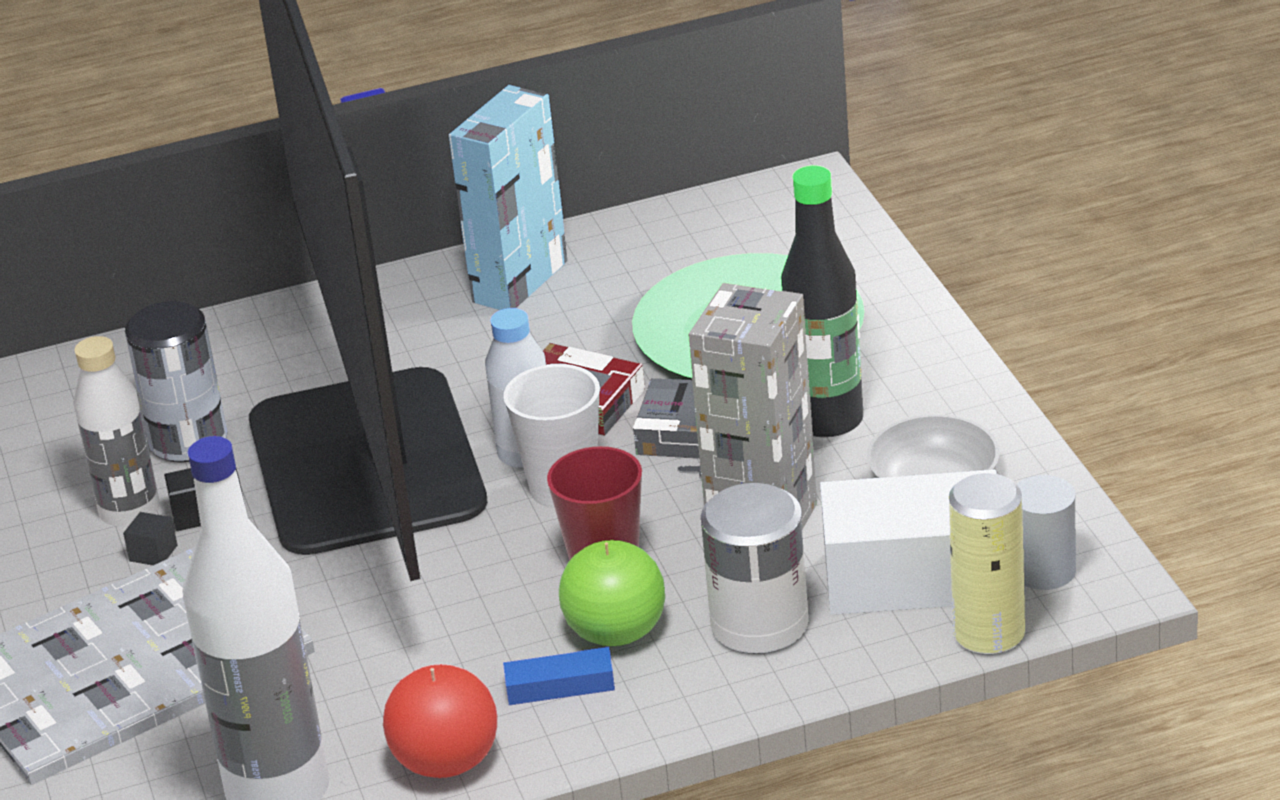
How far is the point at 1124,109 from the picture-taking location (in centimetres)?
421.0

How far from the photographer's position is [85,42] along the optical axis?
461.0 cm

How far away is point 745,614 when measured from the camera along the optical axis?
237.7 cm

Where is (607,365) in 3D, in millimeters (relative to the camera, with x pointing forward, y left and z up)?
(2681, 27, 29)

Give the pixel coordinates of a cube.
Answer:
(150, 538)

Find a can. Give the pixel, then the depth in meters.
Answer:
[755,568], 2.350 meters

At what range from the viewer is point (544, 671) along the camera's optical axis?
2377 mm

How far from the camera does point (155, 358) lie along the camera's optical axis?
2603 millimetres

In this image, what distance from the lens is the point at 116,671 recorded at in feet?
7.973

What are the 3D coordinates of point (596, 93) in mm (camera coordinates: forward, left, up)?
(2870, 39, 273)

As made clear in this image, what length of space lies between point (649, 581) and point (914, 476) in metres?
0.224

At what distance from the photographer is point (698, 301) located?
9.147 ft

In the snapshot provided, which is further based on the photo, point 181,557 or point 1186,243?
point 1186,243

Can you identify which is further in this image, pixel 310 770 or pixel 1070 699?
pixel 1070 699

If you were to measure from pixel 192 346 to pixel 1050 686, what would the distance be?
1.087 metres

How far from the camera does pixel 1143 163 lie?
409.6 cm

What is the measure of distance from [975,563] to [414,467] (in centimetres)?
51.9

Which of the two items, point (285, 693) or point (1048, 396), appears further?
point (1048, 396)

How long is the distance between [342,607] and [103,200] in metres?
0.492
